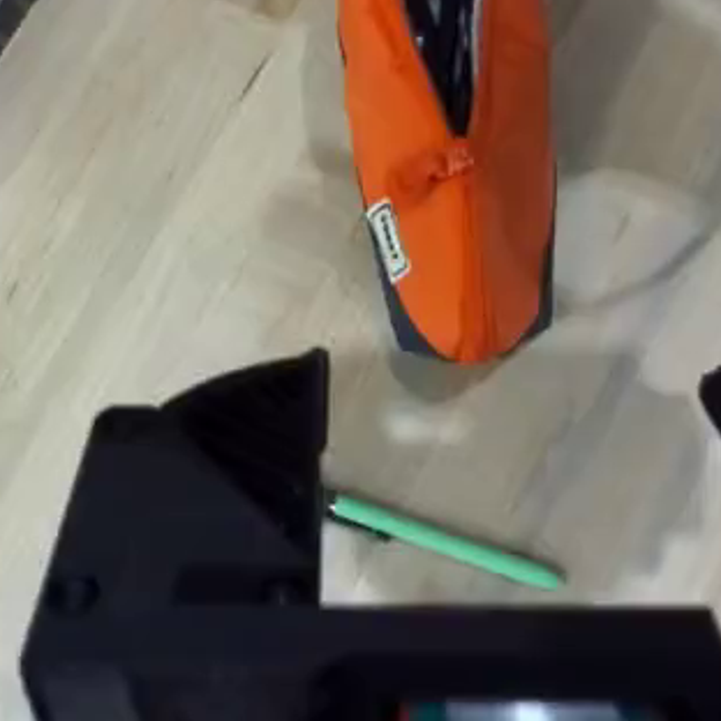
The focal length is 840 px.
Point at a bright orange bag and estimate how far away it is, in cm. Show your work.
Position in the image: (444, 47)
Endpoints: (351, 128), (547, 119)
Span in pixels = √((547 − 351)² + (128 − 119)²) = 196 px
Real span ≈ 8.9 cm
Depth = focal length × real span ÷ span in pixels = 840 × 8.9 ÷ 196 = 38.1 cm
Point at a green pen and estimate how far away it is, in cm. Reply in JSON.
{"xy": [352, 511], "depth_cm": 41.5}
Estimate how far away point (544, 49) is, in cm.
39.3
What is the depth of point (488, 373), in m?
0.43
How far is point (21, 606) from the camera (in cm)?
43.2
